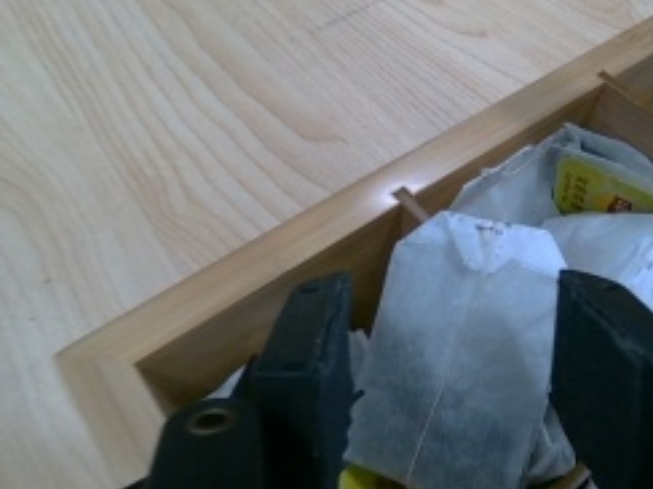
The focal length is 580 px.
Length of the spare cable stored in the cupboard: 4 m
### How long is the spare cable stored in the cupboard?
4 m

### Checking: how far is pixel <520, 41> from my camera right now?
around 0.277 m

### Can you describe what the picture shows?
A black gripper is reaching into a divided wooden box of tea bags, with its fingers on either side of one of them.

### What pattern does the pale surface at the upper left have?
It has a wavy wood grain pattern.

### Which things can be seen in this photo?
Tea bags, a wooden box, a tabletop, black gripper fingers

